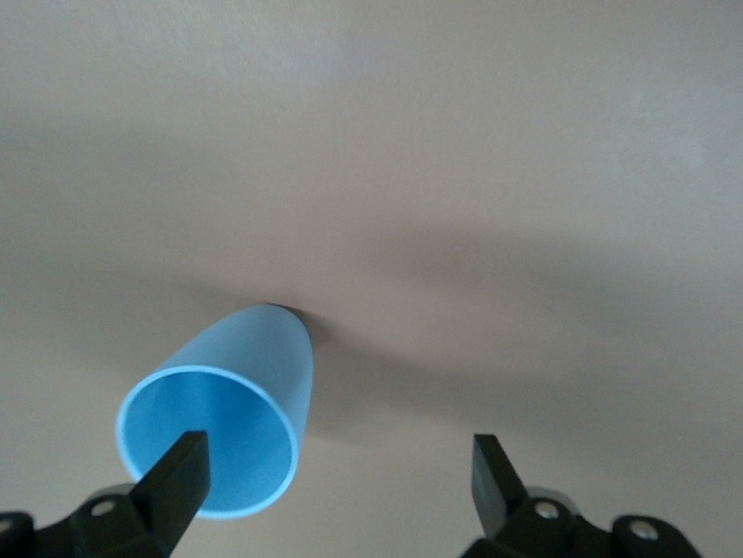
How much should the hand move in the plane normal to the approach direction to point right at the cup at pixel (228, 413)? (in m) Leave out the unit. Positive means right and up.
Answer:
[-0.073, -0.028]
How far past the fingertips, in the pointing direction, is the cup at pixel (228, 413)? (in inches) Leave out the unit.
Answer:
3.7
